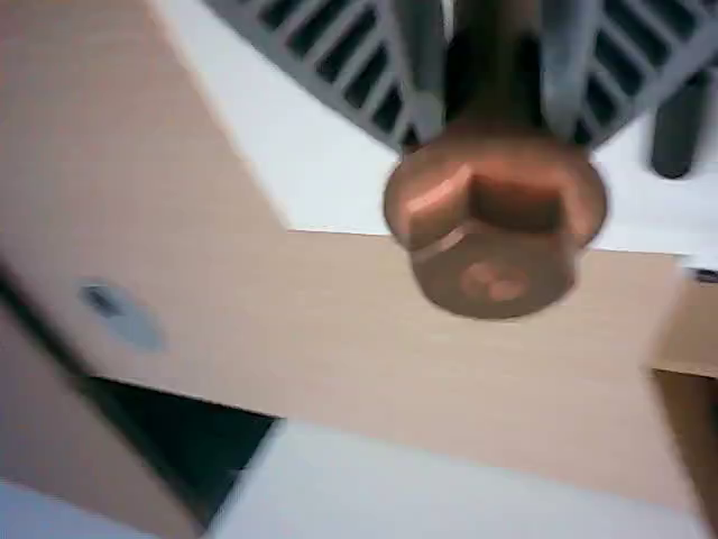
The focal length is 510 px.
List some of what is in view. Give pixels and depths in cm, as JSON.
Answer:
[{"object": "held bolt", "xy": [494, 224], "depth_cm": 7.7}]

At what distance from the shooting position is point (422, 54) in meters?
0.075

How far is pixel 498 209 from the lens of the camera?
0.078m

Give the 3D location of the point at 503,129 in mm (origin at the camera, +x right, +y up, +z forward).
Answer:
(25, 21, 82)

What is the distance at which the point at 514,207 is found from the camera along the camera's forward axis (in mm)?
79

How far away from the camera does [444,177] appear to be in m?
0.081

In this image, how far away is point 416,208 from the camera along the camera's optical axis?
0.272 ft

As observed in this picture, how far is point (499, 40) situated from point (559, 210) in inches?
1.29

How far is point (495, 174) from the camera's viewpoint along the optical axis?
8.0cm

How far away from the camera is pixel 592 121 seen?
0.081 m

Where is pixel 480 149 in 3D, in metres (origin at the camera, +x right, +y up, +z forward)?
(0.021, 0.018, 0.081)

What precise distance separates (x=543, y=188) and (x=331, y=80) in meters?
0.037

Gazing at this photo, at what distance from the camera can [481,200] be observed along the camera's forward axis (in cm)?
7.9

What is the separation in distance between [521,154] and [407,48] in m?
0.024
